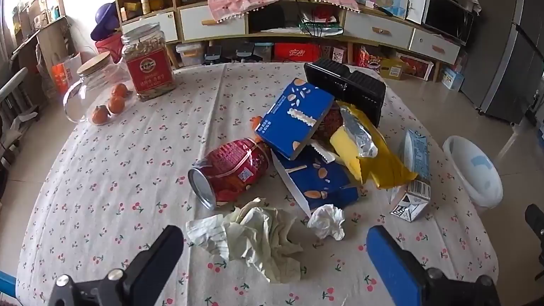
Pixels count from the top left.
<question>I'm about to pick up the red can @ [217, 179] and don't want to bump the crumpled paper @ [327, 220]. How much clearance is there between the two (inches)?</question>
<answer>around 2.8 inches</answer>
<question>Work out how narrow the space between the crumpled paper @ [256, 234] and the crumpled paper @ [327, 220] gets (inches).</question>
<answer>around 0.5 inches</answer>
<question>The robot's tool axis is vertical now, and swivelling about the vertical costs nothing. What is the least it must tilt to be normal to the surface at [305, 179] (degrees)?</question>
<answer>around 7 degrees</answer>
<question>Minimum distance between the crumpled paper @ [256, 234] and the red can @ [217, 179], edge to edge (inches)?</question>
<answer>around 0.9 inches</answer>
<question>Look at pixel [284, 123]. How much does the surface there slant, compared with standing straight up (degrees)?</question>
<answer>around 57 degrees</answer>
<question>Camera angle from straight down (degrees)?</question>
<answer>around 44 degrees</answer>
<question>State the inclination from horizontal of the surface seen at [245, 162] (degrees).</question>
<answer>around 30 degrees</answer>
